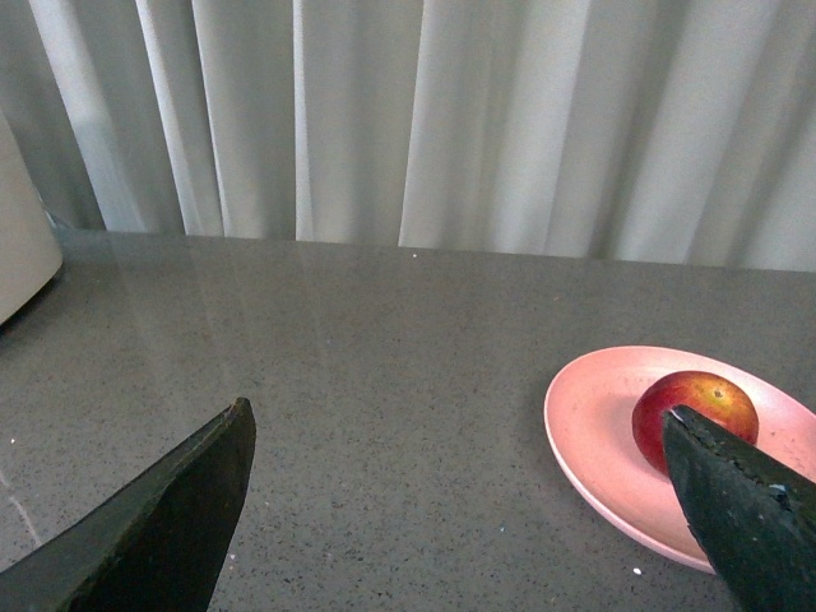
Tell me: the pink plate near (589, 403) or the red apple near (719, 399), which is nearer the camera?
the red apple
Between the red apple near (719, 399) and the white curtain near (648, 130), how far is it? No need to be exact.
41 cm
